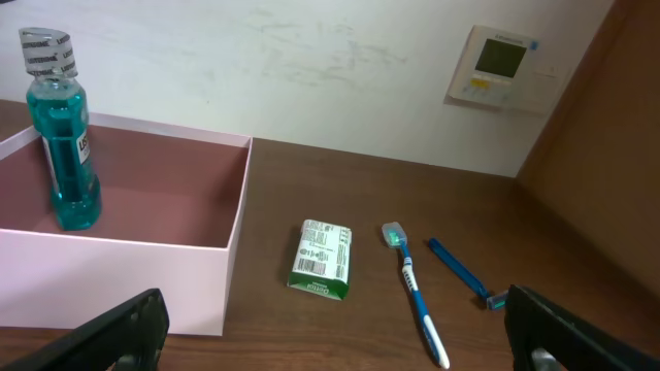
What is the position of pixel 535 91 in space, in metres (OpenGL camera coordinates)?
(0.393, 0.175, -0.625)

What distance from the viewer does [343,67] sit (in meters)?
0.570

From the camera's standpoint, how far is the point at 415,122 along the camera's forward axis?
0.635 m

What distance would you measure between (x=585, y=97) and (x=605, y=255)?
0.284m

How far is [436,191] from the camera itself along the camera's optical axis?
58.7 cm

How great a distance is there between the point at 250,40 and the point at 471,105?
41.6 cm

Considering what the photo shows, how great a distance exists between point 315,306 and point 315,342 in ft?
0.122

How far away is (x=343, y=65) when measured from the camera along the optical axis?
568mm

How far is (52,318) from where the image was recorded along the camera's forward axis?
9.20 inches

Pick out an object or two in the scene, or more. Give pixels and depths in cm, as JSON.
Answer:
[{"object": "plain white wall", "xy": [308, 62], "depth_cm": 55.9}, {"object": "small control panel", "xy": [498, 63], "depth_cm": 58.8}]

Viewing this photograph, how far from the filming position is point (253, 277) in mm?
325

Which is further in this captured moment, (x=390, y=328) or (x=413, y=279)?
(x=413, y=279)

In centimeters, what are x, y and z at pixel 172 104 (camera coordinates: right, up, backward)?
(-26.4, 13.7, -57.0)

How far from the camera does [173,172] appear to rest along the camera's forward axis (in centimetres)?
39.0

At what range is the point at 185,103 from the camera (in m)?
0.572

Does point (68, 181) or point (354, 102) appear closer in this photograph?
point (68, 181)

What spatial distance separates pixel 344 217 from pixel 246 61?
308 mm

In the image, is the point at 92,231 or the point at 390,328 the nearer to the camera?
the point at 390,328
